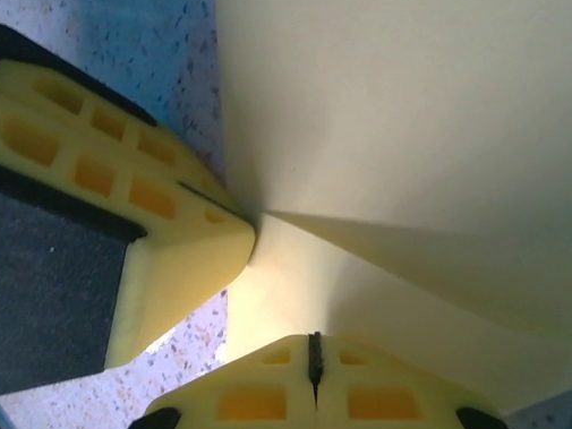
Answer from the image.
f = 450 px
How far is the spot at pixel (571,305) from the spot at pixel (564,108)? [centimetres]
3.1
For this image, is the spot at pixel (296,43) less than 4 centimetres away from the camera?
no
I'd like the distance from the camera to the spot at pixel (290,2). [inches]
3.6
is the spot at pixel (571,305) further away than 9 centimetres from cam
no
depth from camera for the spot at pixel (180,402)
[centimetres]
6.7
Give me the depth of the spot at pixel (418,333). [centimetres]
8.7
